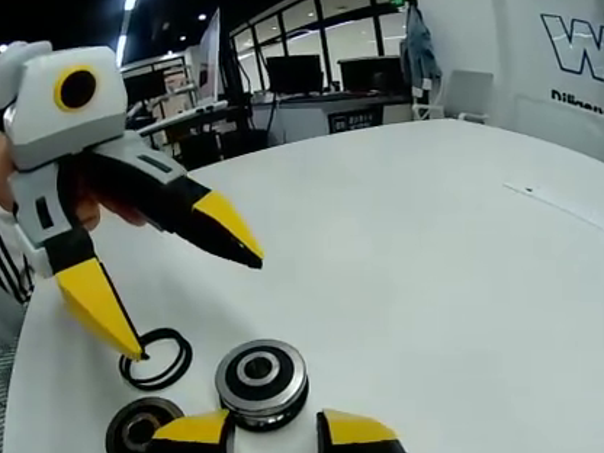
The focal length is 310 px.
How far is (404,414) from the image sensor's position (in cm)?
11.3

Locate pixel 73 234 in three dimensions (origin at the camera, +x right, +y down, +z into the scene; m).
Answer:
(-0.104, 0.000, 0.112)

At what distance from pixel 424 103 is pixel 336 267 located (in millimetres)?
2423

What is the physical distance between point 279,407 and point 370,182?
0.324 meters

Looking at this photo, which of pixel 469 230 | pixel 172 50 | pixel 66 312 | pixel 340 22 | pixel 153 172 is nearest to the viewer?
pixel 153 172

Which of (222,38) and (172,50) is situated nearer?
(222,38)

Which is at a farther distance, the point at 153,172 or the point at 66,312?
the point at 66,312

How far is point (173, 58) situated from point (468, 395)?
5.848 m

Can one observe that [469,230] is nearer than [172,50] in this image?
Yes

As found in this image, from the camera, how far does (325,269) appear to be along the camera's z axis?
22.3cm

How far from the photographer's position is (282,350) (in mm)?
133

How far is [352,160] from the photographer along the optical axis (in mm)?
495

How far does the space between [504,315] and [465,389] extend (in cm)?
6.6

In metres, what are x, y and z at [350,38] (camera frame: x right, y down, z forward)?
(0.708, -2.526, 3.526)

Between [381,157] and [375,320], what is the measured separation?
1.235 feet

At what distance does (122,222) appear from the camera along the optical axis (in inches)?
14.87

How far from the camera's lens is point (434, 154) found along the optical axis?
0.501 metres

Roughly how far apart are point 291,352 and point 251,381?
2.3 centimetres

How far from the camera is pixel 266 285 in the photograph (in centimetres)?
21.3

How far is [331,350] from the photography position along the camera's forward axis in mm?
153

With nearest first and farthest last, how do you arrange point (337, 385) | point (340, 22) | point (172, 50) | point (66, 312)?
point (337, 385)
point (66, 312)
point (340, 22)
point (172, 50)

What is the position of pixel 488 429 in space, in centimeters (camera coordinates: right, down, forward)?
(8.7, 8.4, 9.6)

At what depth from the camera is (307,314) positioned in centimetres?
18.1
